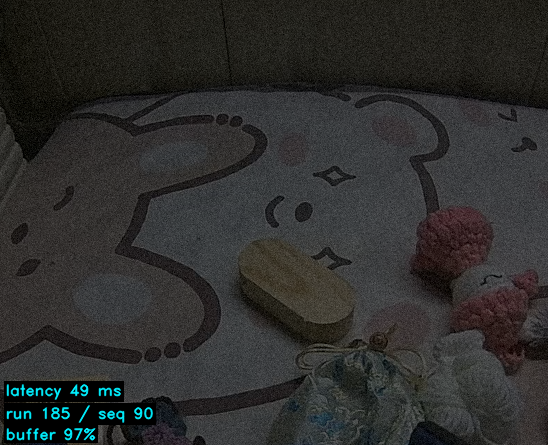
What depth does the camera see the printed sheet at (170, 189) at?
approximately 456 mm

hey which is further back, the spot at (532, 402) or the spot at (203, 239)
the spot at (203, 239)

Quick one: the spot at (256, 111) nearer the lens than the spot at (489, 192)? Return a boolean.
false

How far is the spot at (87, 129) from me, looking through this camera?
approximately 532 mm

